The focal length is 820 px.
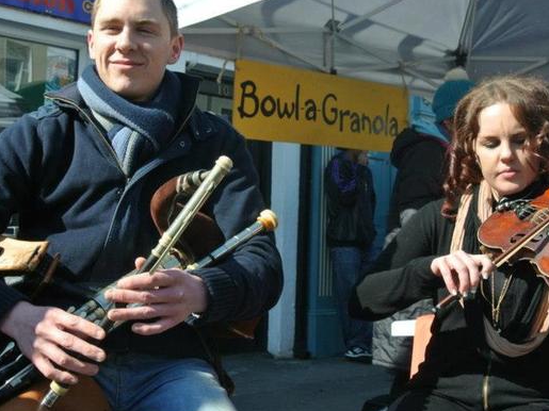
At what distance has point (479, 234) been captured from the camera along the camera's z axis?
228cm

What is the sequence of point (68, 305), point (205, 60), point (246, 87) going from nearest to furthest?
point (68, 305), point (246, 87), point (205, 60)

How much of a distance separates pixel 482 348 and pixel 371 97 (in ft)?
9.25

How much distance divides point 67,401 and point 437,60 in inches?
153

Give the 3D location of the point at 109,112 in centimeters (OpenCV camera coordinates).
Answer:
(-41, -23, 206)

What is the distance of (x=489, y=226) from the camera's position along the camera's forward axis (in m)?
2.29

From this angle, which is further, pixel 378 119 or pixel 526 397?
pixel 378 119

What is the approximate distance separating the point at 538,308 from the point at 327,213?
16.9 ft

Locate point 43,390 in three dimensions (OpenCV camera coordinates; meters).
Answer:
(-0.50, 0.40, 1.81)

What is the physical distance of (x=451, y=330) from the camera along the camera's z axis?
234cm

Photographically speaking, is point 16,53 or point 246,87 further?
point 16,53

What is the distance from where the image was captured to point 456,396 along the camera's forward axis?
2225 mm

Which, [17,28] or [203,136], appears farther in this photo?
[17,28]

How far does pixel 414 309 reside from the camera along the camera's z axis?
146 inches

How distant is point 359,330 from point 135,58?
542 centimetres

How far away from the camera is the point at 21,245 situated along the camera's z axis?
1.93m

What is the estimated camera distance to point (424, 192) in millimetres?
3924

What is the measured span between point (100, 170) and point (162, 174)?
15cm

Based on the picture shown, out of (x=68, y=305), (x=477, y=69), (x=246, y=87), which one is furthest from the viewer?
(x=477, y=69)

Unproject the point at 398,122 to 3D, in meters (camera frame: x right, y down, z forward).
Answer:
(0.76, -0.51, 5.05)

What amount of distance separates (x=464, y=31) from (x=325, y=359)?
11.1 ft

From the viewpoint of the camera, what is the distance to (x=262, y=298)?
2.01m

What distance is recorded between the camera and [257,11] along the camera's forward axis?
4.25 m
